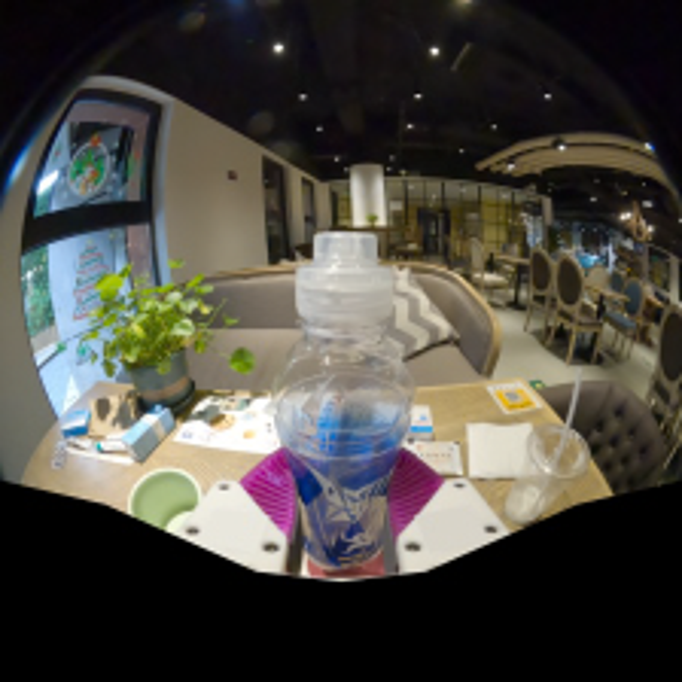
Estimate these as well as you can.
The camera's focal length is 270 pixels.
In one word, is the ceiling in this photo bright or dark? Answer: Dark
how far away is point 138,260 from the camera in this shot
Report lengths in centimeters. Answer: approximately 132.5 cm
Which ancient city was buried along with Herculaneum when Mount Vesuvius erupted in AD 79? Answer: Pompeii
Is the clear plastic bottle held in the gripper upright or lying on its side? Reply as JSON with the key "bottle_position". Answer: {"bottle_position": "upright"}
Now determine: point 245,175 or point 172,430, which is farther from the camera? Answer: point 245,175
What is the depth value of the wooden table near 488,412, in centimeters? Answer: approximately 41.7 cm
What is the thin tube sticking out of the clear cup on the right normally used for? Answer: Sipping a drink
